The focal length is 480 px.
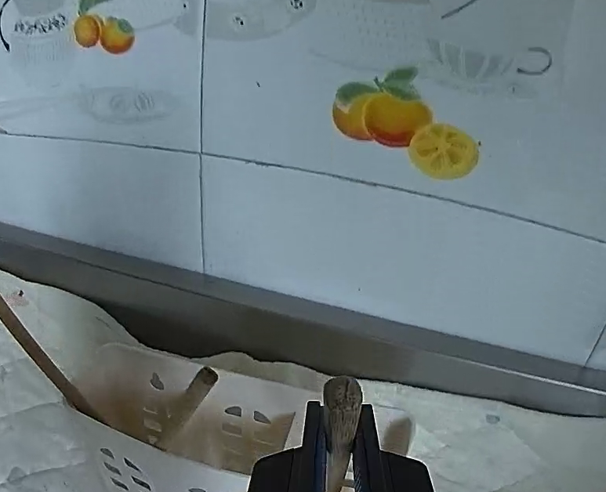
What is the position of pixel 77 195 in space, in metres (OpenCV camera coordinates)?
(-0.214, -0.052, 0.422)

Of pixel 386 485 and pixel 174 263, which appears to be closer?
pixel 386 485

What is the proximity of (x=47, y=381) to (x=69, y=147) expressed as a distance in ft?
0.749

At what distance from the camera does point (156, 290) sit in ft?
1.339

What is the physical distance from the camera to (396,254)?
0.348 metres

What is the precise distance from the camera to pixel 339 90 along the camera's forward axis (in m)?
0.306

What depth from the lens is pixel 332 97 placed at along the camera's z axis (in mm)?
309

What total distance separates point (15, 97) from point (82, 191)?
0.122m

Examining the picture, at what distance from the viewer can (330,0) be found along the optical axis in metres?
0.280

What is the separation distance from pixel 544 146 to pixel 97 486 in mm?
417

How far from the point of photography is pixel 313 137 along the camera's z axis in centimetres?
32.7

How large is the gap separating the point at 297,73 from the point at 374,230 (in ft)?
0.406

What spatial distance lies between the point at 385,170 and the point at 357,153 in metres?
0.022

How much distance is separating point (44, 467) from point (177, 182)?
0.268 metres

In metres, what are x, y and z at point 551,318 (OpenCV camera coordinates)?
(0.188, 0.052, 0.328)

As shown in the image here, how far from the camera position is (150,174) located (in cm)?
38.4

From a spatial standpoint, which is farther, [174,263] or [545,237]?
[174,263]

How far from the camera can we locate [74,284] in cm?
44.0

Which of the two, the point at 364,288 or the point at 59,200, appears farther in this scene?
the point at 59,200

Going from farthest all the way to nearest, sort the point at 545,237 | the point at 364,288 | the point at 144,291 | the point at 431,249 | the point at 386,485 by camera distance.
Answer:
the point at 144,291 → the point at 364,288 → the point at 431,249 → the point at 545,237 → the point at 386,485

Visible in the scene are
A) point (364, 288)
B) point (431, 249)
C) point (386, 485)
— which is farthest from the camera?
point (364, 288)

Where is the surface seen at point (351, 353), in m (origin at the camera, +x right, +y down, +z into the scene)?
(0.038, 0.085, 0.372)

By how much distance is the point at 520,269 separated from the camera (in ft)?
1.051
